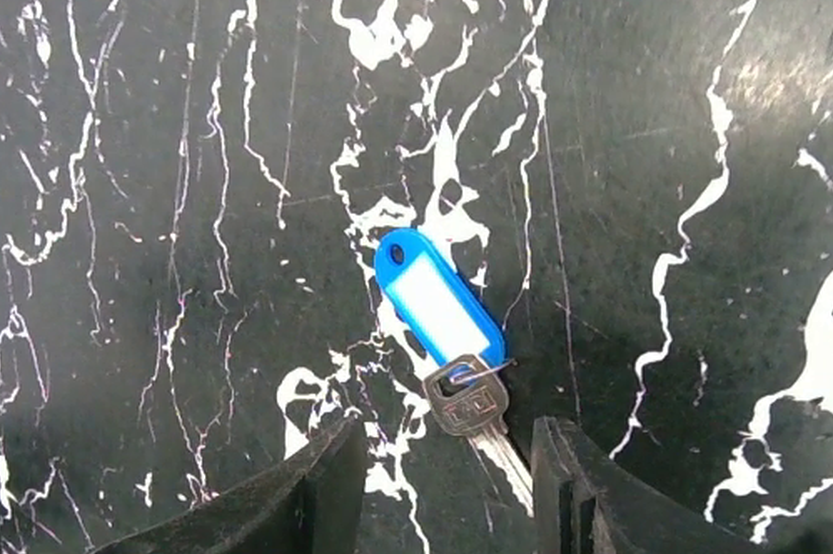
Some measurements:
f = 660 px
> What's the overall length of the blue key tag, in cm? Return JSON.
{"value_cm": 4.1}
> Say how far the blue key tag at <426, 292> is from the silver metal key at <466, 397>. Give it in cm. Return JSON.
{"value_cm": 3.1}
